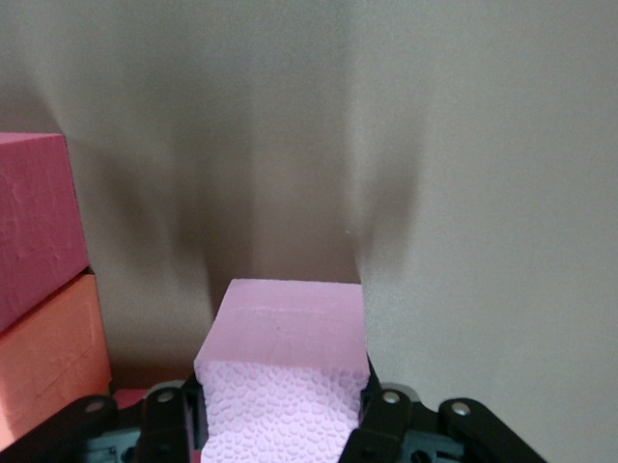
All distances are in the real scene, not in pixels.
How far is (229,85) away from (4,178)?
0.08 m

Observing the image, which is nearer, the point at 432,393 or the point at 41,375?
the point at 41,375

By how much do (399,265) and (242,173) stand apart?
0.08m

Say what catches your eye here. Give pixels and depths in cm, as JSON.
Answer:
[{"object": "pink block", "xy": [289, 317], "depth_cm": 14.0}]

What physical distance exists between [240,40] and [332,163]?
2.27 inches

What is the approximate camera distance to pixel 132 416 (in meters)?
0.10

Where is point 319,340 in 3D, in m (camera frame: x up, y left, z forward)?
(-0.036, -0.002, 0.129)

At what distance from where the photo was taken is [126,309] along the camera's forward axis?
17.9 centimetres

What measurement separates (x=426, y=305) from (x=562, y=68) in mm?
111

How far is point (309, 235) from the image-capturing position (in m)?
0.17

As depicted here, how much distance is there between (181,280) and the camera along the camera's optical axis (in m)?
0.17

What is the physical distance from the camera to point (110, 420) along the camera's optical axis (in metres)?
0.10

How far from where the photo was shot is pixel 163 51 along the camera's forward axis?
0.460 feet

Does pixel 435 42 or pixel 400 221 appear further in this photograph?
pixel 400 221

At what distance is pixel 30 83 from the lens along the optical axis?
0.14 m

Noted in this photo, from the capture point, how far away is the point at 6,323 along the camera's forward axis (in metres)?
0.12

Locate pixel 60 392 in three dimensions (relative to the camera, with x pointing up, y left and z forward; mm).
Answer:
(-65, 104, 153)

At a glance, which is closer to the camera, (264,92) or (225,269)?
(264,92)
